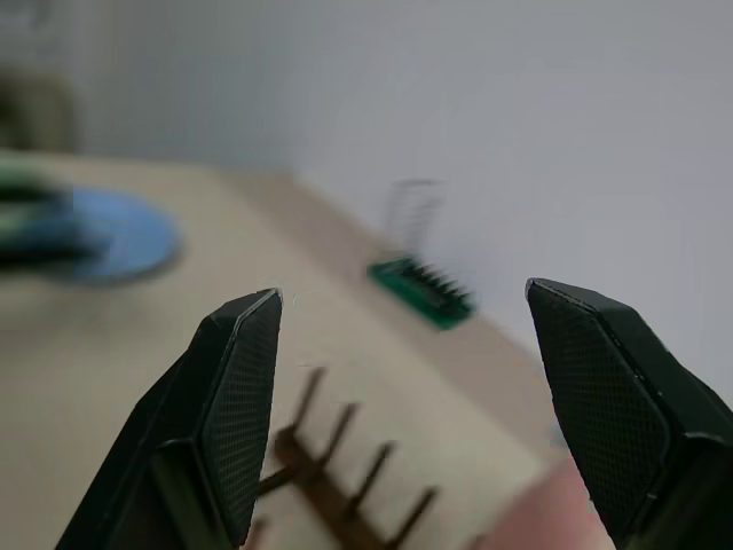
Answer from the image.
distance camera the wooden dish rack at (326, 493)
33 centimetres from the camera.
What is the direct line distance between the spot at pixel (574, 416) and the wooden dish rack at (326, 493)?
approx 29 centimetres
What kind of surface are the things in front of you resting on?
a beige tabletop
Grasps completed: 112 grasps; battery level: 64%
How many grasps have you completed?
I have completed 112 grasps.
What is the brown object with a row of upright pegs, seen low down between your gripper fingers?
a wooden dish rack
Give me the range from the camera to the spot at pixel (574, 416).
The spot at pixel (574, 416) sits about 8 centimetres away.
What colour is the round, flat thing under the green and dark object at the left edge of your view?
Blue
